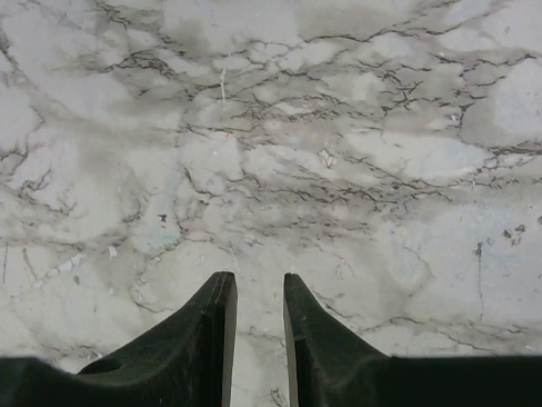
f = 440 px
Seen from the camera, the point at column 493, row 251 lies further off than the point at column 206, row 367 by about 136 mm.
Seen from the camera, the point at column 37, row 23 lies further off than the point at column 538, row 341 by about 89 mm.
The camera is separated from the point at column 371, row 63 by 252 mm.
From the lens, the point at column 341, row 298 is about 258 mm away.
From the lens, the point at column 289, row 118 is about 266 mm away.
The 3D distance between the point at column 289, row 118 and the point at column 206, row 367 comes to 191 mm.
